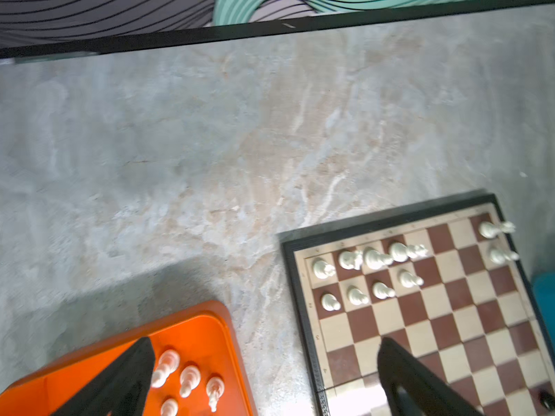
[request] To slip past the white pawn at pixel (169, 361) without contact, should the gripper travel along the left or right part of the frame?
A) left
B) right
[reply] B)
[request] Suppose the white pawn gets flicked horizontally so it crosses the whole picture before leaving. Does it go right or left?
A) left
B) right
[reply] B)
